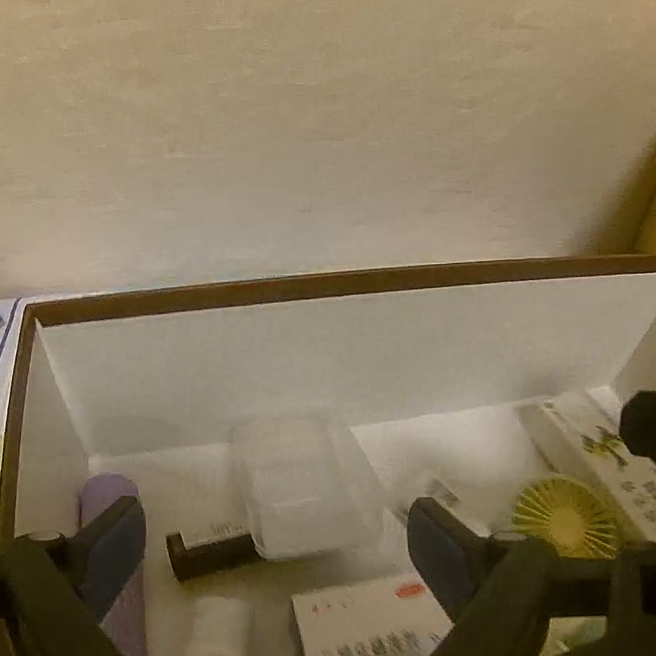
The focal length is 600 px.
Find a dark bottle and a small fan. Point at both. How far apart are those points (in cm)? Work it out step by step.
Dark bottle: at (208, 548), depth ≈ 26.5 cm
Small fan: at (566, 520), depth ≈ 26.5 cm
Difference across the image ≈ 17.5 cm
Depth difference = 26.5 - 26.5 = 0.0 cm
Straight-line distance = √(difference across the image² + depth difference²) = √(17.5² + 0.0²) = 17.5 cm
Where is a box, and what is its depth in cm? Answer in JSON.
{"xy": [51, 366], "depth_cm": 25.4}
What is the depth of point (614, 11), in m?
0.285
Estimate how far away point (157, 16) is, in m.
0.276
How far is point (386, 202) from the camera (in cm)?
38.8
